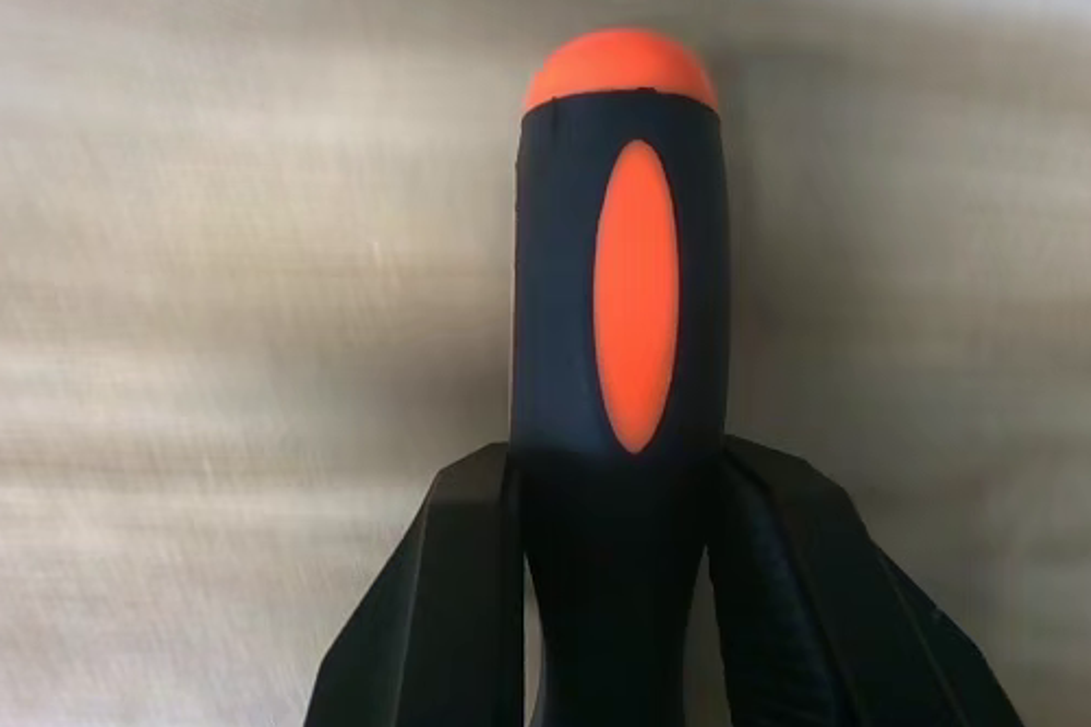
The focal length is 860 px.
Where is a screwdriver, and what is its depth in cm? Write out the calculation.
Pixel: (620, 407)
Edge pixels: (516, 465), (715, 469)
Size in the image = sqrt((715 - 516)^2 + (469 - 465)^2) = 199 px
True size: about 2.0 cm
Depth = focal length * true size / size in the image = 860 * 2.0 / 199 = 8.6 cm
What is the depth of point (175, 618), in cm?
10.5
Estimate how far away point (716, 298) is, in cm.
8.8
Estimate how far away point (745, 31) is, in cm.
11.3
